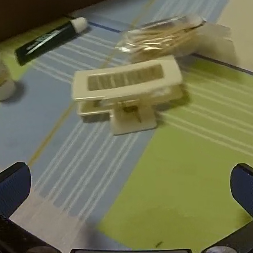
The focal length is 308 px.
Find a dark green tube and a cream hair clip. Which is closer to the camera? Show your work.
Dark green tube: pixel (49, 41), depth ≈ 29.5 cm
Cream hair clip: pixel (129, 88), depth ≈ 22.5 cm
Comparison: 22.5 < 29.5
Closer to the camera: cream hair clip
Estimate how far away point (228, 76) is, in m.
0.250
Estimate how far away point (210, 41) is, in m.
0.275
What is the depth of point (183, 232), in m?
0.183
